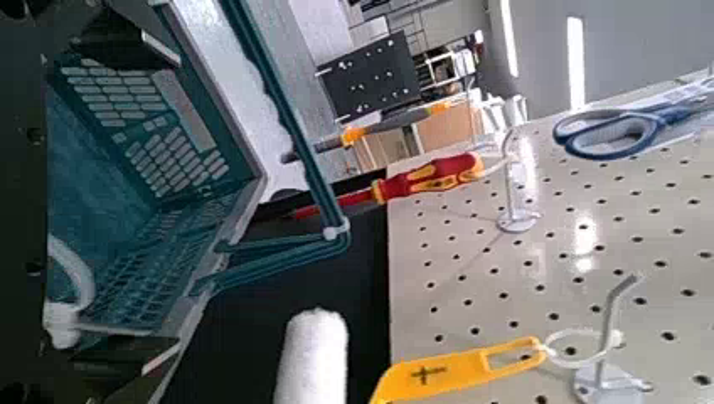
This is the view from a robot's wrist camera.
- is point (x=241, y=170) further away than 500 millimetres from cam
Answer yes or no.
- No.
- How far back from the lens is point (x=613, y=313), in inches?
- 6.9 inches.
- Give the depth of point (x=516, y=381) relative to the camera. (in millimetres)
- 240 millimetres.
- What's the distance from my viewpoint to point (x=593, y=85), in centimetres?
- 352.2 centimetres.
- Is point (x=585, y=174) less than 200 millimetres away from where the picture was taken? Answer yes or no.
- No.
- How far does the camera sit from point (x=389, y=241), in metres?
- 0.411 metres.
